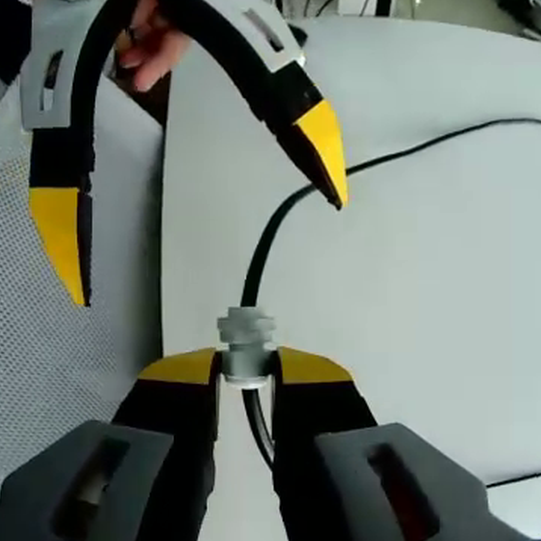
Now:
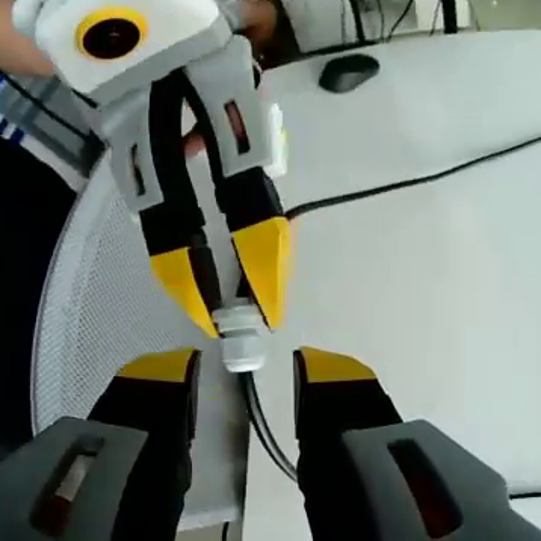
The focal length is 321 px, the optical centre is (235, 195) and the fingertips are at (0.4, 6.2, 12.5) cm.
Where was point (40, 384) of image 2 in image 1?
out of view
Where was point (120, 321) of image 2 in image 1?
[10, 313]
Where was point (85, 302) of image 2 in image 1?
out of view
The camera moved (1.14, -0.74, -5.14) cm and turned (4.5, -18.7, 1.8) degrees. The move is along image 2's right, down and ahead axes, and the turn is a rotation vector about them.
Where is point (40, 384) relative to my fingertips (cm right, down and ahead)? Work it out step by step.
In image 1: out of view, so can't triangulate
Depth by eye ≈ 16.9 cm
Right of the camera ≈ -14.1 cm
Down from the camera ≈ 13.6 cm
From the fingertips = (right, down, depth) - fingertips = (-14.1, 13.6, 16.9) - (0.4, 6.2, 12.5) = (-14.5, 7.4, 4.4) cm
Between the fingers? no
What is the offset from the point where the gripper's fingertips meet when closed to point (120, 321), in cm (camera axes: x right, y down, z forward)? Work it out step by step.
In image 1: (10, 313)
Lens distortion: too large to triangulate
Depth by eye ≈ 25.7 cm
Right of the camera ≈ -10.3 cm
Down from the camera ≈ 11.2 cm
From the fingertips = (right, down, depth) - fingertips = (-10.3, 11.2, 25.7) - (0.4, 6.2, 12.5) = (-10.7, 5.0, 13.2) cm
Between the fingers? no
